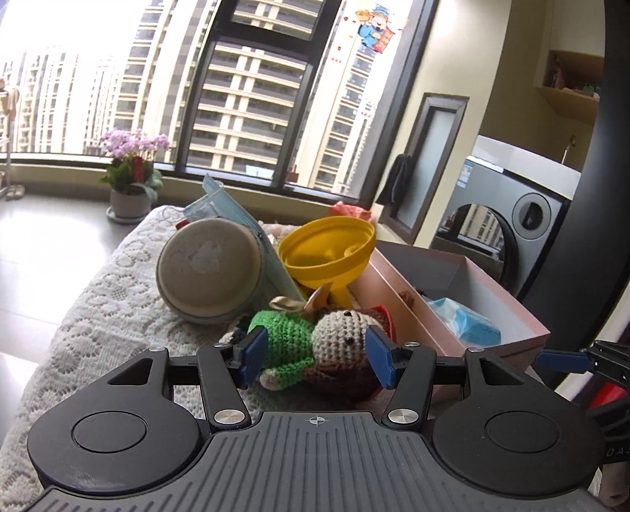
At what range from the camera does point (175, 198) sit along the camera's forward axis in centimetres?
165.5

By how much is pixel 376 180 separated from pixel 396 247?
1.774 m

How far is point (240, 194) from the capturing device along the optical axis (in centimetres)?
177.7

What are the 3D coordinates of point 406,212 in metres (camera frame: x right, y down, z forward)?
(0.569, -0.290, 1.767)

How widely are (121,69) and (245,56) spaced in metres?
0.808

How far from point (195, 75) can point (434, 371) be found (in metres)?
1.864

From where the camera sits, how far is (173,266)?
0.229 meters

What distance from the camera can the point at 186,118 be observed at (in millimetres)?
1504

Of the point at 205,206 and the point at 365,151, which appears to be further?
the point at 365,151

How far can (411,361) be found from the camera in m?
0.090

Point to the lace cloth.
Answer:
(99, 299)

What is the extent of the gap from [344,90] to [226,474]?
2.040 metres

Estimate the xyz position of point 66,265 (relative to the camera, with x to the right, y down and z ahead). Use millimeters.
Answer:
(-1048, 29, 906)

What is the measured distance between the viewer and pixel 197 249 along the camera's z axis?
237 millimetres

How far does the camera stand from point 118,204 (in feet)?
4.213

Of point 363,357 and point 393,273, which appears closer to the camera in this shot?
point 363,357

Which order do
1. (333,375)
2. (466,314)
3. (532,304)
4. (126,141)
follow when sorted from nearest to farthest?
1. (333,375)
2. (466,314)
3. (532,304)
4. (126,141)

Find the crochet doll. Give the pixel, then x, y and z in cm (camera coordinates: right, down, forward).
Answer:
(315,347), at (0.0, 6.1, 19.7)

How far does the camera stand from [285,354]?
191mm
